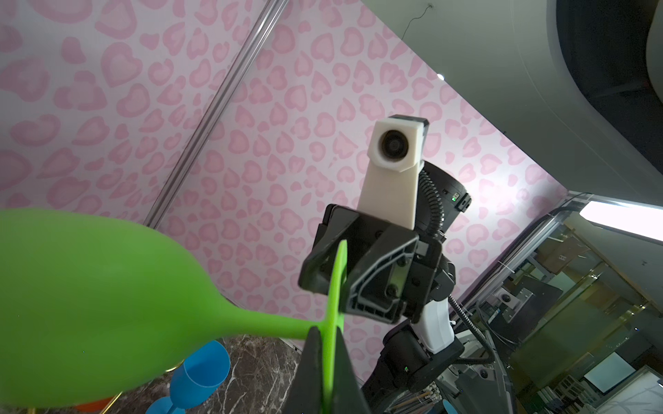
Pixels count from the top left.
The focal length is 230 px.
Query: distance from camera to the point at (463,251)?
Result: 31.1 inches
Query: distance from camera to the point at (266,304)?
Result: 34.3 inches
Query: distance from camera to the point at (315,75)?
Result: 27.7 inches
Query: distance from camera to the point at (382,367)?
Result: 17.9 inches
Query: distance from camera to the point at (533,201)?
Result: 29.0 inches
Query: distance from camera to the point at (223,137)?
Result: 29.5 inches
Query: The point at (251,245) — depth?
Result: 32.6 inches
